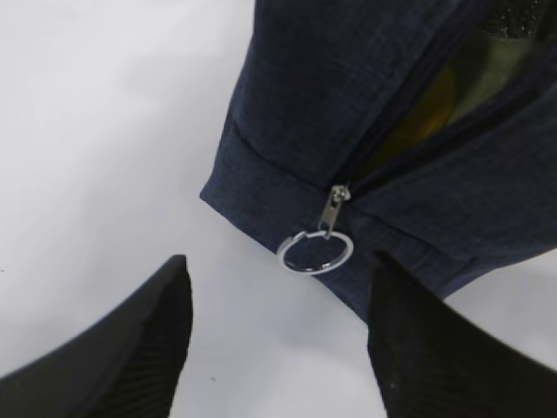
What about the unzipped lunch bag at (365, 131), within 10 centimetres of the jaw tips? (Y/N)
Y.
